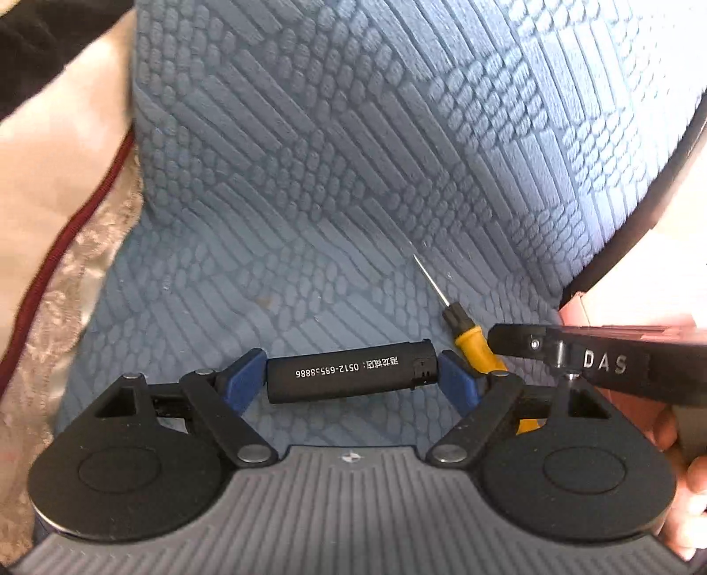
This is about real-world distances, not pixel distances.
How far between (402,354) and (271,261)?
102mm

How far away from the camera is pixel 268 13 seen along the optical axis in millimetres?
124

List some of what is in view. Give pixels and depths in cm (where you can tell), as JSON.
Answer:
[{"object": "black lighter", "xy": [352, 370], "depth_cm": 14.0}, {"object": "blue textured seat cushion", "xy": [309, 177], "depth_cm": 19.8}, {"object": "screwdriver", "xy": [469, 327]}]

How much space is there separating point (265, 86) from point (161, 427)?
16.6cm

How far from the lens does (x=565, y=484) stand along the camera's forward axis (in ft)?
0.15

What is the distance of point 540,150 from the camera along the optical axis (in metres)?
0.17

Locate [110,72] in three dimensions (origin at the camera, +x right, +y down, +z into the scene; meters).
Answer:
(-0.134, -0.113, 0.118)

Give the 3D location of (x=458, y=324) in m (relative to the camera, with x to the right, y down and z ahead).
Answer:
(0.062, 0.027, 0.201)

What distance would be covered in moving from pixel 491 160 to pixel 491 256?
75mm

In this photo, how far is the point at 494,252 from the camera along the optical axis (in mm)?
228

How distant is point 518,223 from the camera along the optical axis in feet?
0.68

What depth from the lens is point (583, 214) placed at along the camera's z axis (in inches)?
7.52

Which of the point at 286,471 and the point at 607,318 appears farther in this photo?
the point at 607,318

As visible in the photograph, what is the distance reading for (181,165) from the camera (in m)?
0.18

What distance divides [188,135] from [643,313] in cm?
35.7

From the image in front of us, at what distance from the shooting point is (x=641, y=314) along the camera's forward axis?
205 millimetres

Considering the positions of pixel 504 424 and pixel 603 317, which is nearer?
pixel 504 424

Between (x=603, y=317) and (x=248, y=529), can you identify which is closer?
(x=248, y=529)
